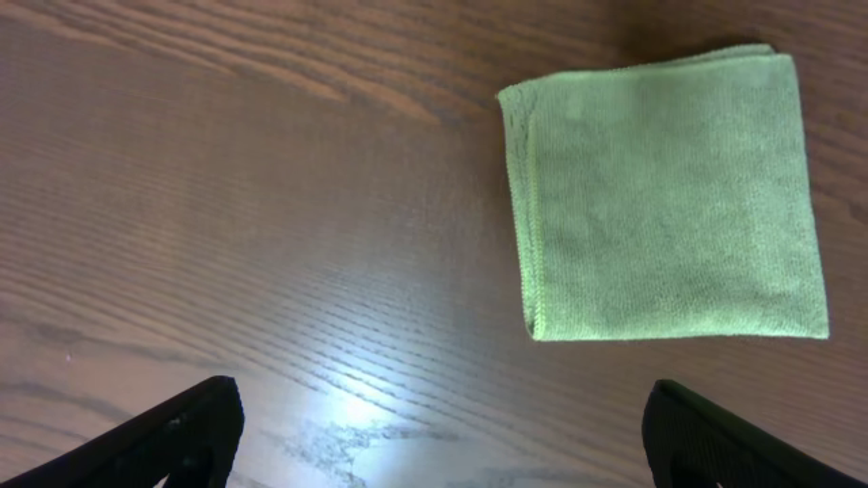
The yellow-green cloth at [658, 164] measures 15 cm across.
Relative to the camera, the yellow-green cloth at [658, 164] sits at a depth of 24 cm.
